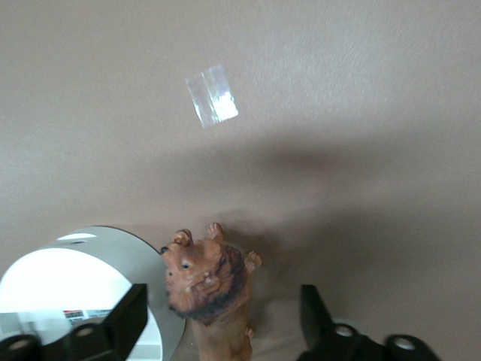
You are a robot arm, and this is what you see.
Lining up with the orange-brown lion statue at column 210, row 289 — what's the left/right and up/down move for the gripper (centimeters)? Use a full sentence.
To face the orange-brown lion statue at column 210, row 289 head-on, the hand should translate 0.3cm to the left and 2.3cm up.
